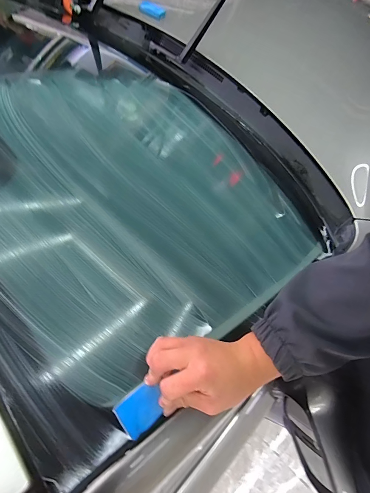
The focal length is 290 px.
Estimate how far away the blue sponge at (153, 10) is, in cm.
108.1
